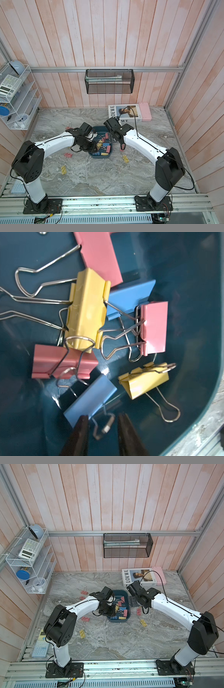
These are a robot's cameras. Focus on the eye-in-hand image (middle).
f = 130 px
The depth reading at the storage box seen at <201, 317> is 11.3 centimetres.
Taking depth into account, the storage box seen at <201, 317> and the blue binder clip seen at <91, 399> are 11.6 centimetres apart.
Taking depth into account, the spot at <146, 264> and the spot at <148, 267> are 0.3 centimetres apart.
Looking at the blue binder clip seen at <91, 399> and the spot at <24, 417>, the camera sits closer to the spot at <24, 417>.
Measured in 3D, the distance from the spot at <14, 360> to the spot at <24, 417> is 3.8 centimetres.
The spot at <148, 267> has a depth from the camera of 12.7 centimetres.
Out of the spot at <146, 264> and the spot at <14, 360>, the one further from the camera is the spot at <146, 264>.
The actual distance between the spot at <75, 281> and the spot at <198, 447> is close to 37.2 centimetres.
